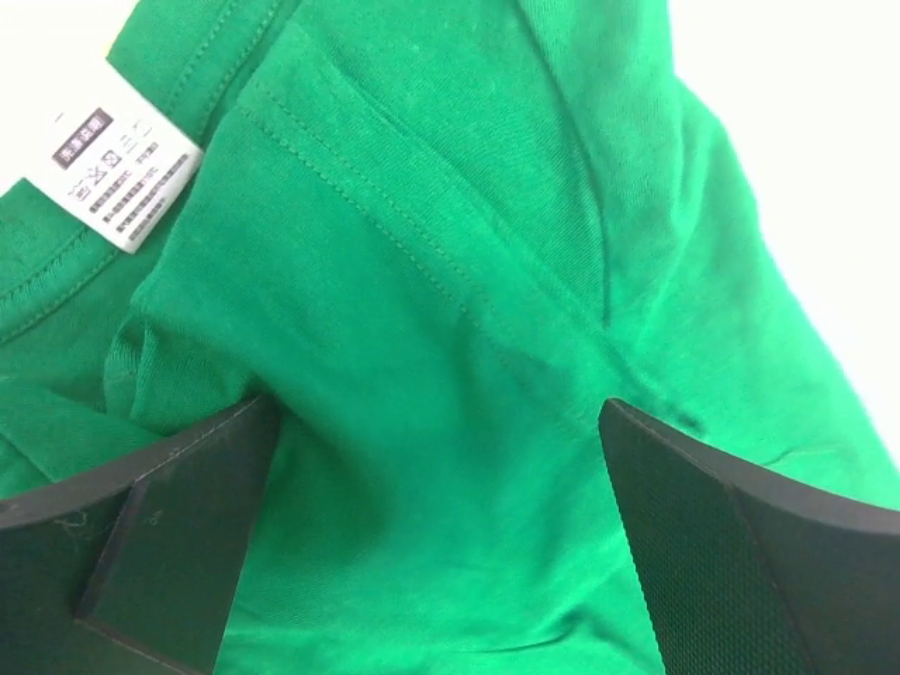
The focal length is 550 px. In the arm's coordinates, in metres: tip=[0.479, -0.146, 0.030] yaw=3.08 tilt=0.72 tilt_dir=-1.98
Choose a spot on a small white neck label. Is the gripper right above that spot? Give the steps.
Small white neck label: pixel (114, 162)
Going straight down, the gripper lands at: (431, 406)
Offset right in the picture ≈ -0.073 m
Offset up in the picture ≈ 0.064 m
Picture right, in the arm's axes = (cos(yaw), sin(yaw)) = (cos(3.08), sin(3.08)) = (-0.998, 0.062)
Picture up, in the arm's axes = (-sin(yaw), cos(yaw)) = (-0.062, -0.998)
Move = offset right * picture right + offset up * picture up = -0.073 * (-0.998, 0.062) + 0.064 * (-0.062, -0.998) = (0.069, -0.068) m
Goal = tip + move = (0.479, -0.146) + (0.069, -0.068) = (0.548, -0.214) m
Length of the move = sqrt(0.069^2 + (-0.068)^2) = 0.097 m
Lined up (within 0.02 m)? 0.097 >= 0.02, so no
